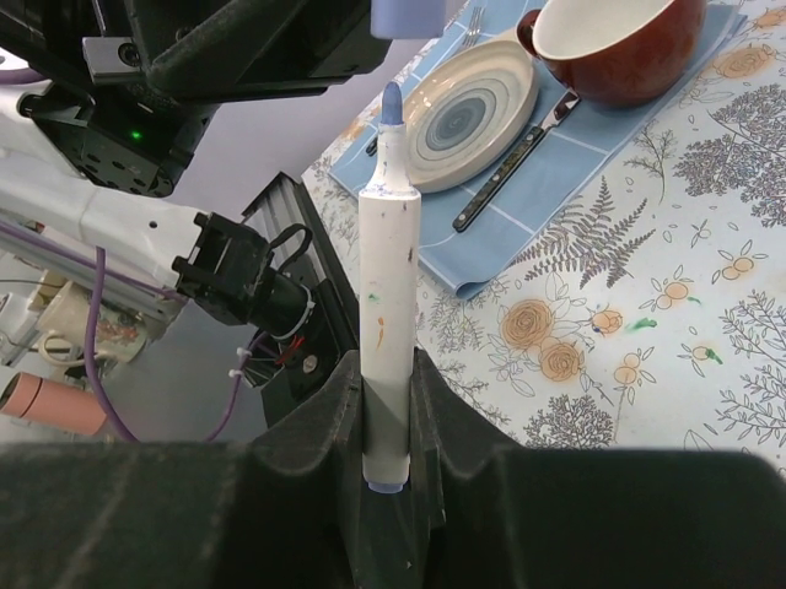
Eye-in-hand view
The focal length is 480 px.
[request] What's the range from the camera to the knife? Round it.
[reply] 43 cm
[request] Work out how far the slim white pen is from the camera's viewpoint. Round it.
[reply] 9 cm
